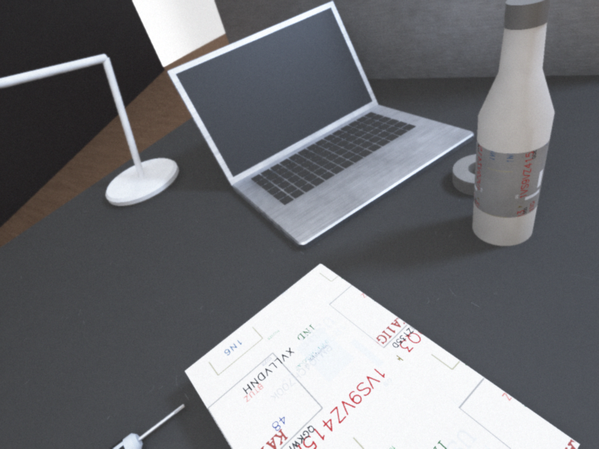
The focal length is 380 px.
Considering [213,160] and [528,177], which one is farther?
[213,160]

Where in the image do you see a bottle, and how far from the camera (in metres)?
(514, 130), 0.320 metres

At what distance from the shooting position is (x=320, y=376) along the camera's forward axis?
1.008 ft

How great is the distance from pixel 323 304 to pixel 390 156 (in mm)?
298

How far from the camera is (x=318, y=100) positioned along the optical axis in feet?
2.210

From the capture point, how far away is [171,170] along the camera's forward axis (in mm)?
711

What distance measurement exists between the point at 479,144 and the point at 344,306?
0.200 meters

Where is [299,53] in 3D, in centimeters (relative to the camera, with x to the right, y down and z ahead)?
(-0.1, -29.8, 65.6)

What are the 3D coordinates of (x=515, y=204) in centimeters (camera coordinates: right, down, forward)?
(21.1, -1.9, 36.7)

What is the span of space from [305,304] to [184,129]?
682 millimetres

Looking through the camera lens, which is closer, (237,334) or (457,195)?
(237,334)

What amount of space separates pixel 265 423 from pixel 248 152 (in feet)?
1.455

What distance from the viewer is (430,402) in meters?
0.271

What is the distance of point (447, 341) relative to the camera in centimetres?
33.9

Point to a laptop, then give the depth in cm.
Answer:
(306, 126), 66.8 cm

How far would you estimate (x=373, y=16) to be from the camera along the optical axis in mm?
763

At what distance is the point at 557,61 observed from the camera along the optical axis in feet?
2.108

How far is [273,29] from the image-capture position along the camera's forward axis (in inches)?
25.10

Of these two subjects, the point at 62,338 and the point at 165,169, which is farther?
the point at 165,169
